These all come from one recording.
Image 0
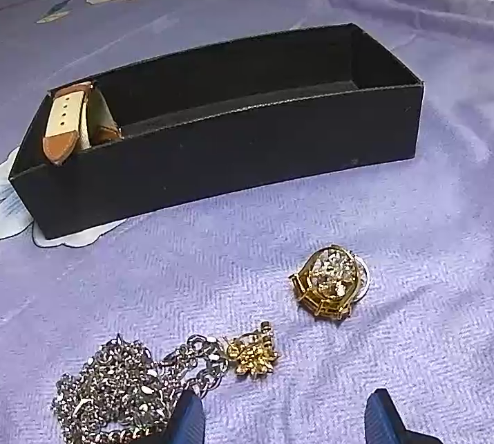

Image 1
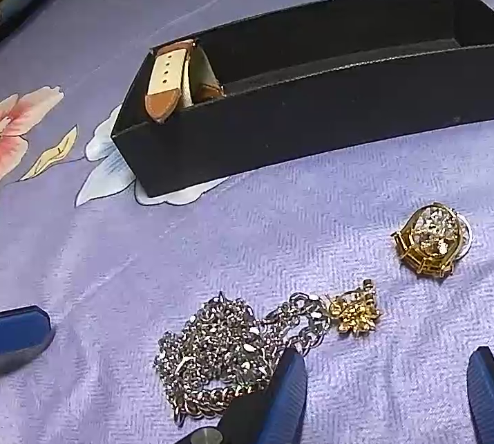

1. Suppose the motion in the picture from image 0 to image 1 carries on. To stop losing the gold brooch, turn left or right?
right
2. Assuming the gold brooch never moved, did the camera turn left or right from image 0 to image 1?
left
